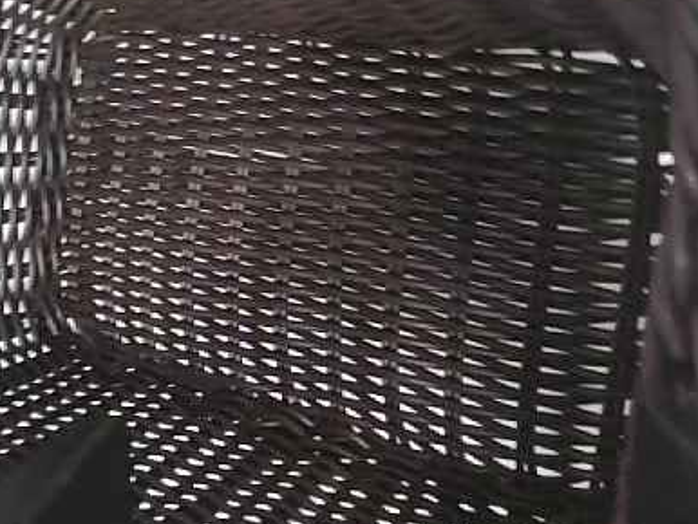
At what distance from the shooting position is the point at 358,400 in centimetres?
30.7

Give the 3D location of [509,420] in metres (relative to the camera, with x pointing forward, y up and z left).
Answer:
(0.284, -0.048, -0.049)

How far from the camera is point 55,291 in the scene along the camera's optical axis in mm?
378

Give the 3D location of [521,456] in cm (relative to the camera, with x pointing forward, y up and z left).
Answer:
(28.1, -5.9, -5.2)

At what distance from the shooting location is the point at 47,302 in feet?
1.244

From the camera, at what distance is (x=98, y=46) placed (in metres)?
0.373

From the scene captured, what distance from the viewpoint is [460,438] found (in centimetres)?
29.0

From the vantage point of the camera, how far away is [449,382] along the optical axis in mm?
294

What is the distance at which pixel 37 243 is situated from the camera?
375 mm

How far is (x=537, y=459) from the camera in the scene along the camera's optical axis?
27.8cm

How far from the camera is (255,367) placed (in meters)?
0.327

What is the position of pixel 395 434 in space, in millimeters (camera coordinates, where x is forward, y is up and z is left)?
(300, -56, -15)

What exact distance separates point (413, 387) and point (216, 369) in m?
0.077
